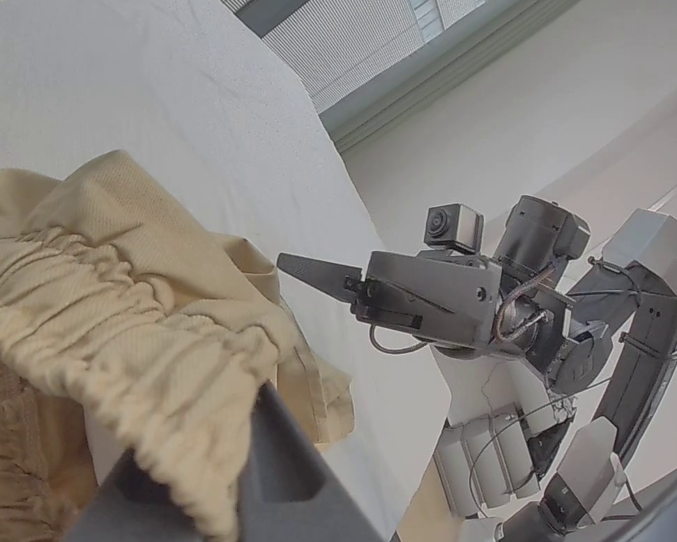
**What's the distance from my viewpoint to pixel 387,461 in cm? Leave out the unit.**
55.0

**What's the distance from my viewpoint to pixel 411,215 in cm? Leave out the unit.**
210.3

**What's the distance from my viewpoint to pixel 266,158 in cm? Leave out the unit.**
60.5

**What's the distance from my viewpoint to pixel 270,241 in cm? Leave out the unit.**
48.4

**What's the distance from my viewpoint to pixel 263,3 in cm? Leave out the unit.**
117.0

